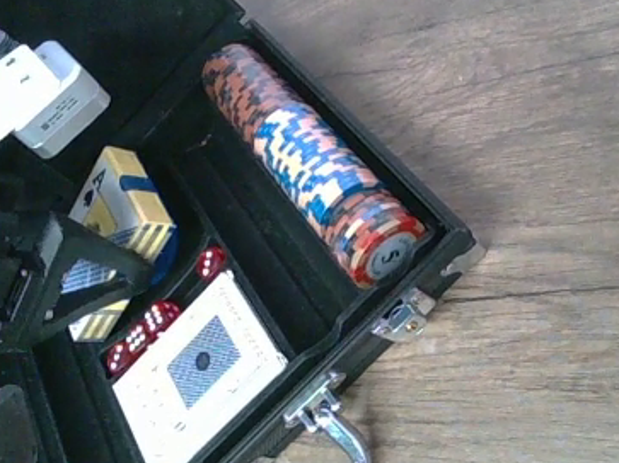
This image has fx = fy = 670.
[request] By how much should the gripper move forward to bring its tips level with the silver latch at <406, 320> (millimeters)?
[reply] 159 millimeters in the pointing direction.
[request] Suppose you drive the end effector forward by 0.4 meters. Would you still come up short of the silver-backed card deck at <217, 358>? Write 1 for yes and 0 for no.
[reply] 0
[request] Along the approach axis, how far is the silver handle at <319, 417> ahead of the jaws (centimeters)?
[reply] The silver handle at <319, 417>: 14.8 centimeters.
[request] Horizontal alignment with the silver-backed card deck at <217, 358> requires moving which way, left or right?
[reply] Left!
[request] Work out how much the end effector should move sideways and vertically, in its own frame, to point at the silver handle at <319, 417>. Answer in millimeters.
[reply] Go 6 millimeters left and 141 millimeters down.
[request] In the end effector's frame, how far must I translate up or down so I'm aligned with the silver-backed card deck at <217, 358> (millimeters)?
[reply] Shift 142 millimeters down.
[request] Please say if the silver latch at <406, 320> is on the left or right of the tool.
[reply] From what I can see, right.
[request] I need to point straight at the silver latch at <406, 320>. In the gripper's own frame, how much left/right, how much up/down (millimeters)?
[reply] Go 30 millimeters right and 97 millimeters down.
